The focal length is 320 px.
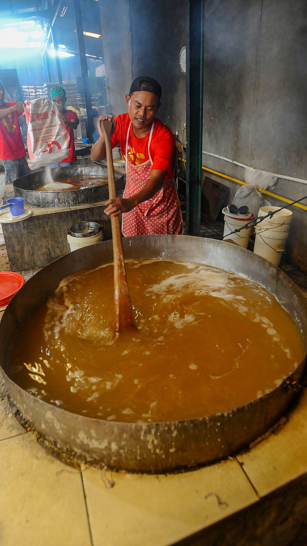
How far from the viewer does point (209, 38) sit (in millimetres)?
5652

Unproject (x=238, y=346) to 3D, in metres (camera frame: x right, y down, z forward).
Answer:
(0.51, 0.44, 1.88)

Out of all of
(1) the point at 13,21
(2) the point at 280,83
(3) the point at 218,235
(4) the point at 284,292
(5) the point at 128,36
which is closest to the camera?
(4) the point at 284,292

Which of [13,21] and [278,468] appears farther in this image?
[13,21]

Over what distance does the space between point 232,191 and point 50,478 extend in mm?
5411

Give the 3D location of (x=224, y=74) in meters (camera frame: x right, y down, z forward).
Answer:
(1.21, -3.38, 5.39)

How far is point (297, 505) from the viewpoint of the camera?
1514mm

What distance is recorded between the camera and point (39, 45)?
84.5 ft

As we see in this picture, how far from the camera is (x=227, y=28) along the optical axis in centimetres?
505

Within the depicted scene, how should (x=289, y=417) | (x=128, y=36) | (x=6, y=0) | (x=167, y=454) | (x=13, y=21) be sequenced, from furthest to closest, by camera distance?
(x=13, y=21)
(x=6, y=0)
(x=128, y=36)
(x=289, y=417)
(x=167, y=454)

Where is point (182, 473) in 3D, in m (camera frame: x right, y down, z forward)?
(0.12, 0.85, 1.34)

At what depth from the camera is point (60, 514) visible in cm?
121

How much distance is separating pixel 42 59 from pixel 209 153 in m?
29.8

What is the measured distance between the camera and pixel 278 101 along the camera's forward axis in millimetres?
4258

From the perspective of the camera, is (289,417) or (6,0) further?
(6,0)

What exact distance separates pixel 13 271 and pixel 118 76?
29.5 feet

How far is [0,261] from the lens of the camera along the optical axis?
5082mm

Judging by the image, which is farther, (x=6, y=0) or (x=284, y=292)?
(x=6, y=0)

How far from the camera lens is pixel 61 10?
12352mm

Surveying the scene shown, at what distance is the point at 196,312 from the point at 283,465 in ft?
3.44

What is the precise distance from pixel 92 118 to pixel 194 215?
7.31 metres

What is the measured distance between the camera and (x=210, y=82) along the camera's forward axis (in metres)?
5.85

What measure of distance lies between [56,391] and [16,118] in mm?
6475
